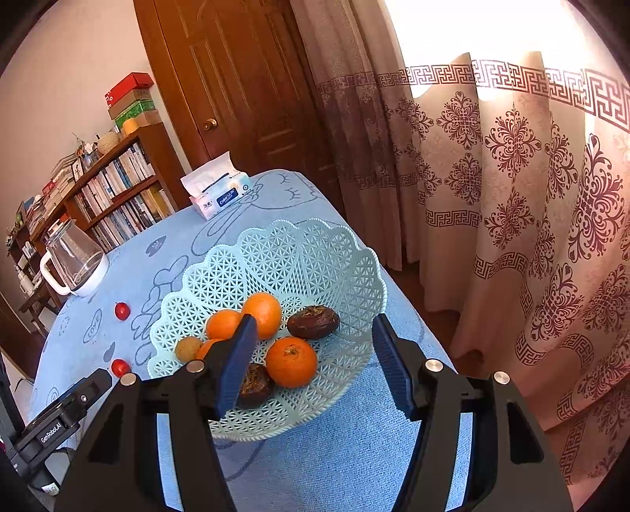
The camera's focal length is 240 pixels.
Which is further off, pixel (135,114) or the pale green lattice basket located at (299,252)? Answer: Pixel (135,114) is further away.
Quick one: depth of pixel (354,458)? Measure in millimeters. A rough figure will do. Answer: About 113 mm from the camera.
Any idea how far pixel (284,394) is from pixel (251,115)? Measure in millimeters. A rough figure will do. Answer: 1265 mm
